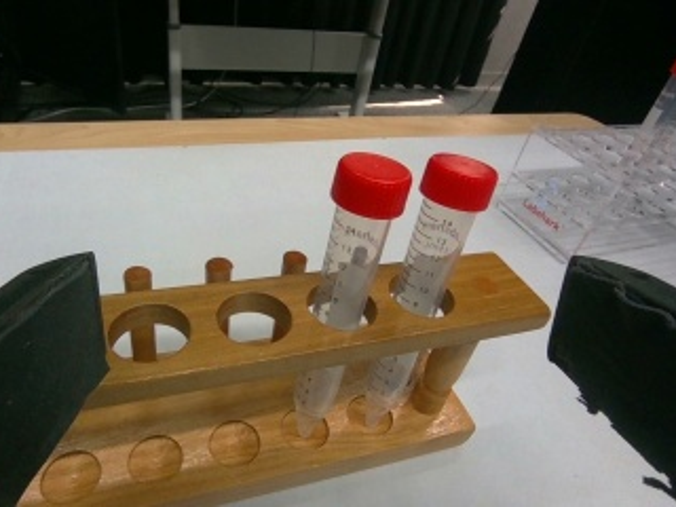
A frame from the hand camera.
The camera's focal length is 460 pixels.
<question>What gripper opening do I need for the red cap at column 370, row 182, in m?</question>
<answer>Somewhere near 0.019m.</answer>
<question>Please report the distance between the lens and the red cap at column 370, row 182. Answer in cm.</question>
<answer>Roughly 11.9cm from the viewpoint.</answer>
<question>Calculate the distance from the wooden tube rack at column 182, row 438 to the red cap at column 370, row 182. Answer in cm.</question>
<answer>Around 12.7cm.</answer>
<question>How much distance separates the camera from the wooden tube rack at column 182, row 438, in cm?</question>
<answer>Maybe 18.1cm.</answer>
